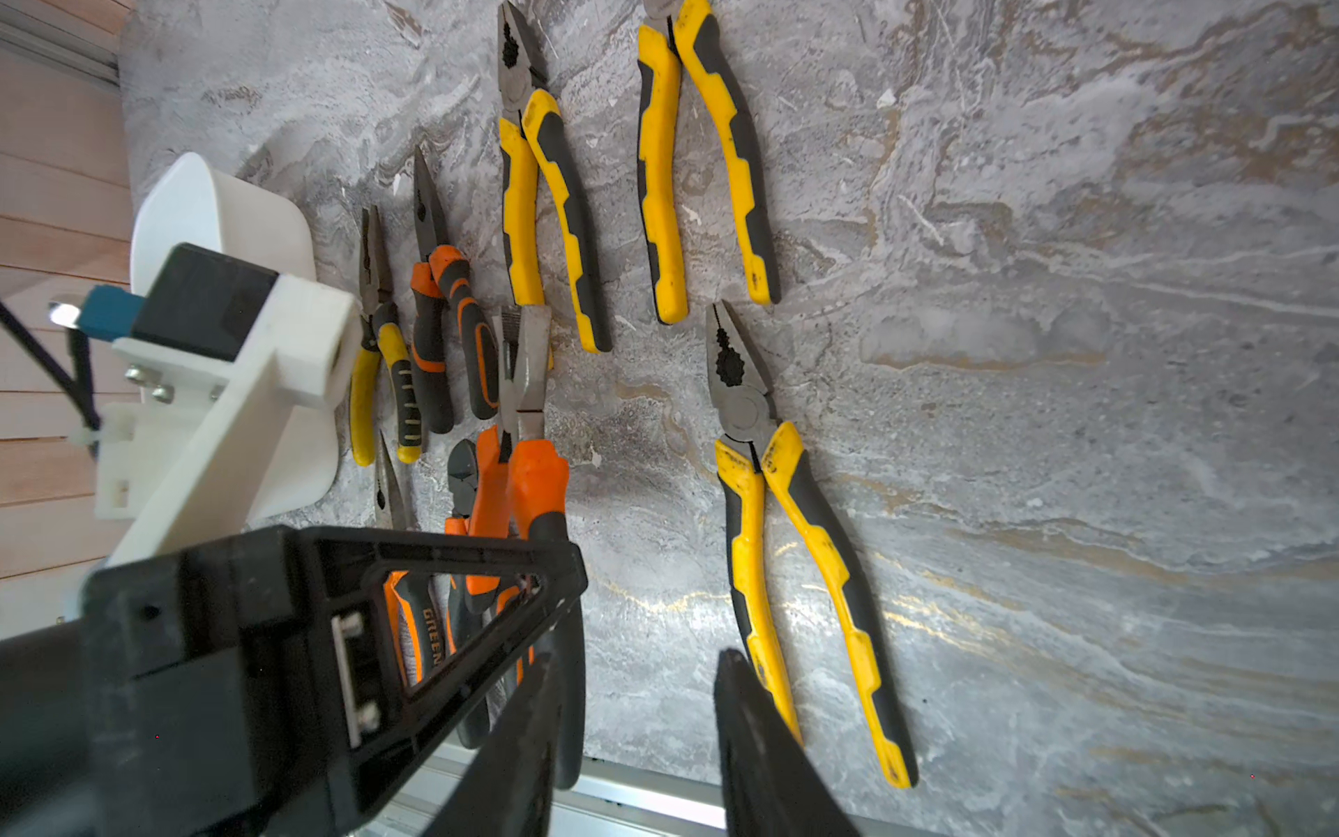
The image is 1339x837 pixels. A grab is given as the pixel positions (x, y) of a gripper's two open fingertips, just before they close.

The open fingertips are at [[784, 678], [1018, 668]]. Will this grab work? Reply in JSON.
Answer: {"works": false, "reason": "finger_hits_object"}

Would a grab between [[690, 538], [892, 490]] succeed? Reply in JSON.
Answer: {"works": true}

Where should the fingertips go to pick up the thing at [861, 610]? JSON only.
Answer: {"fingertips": [[706, 543], [879, 512]]}

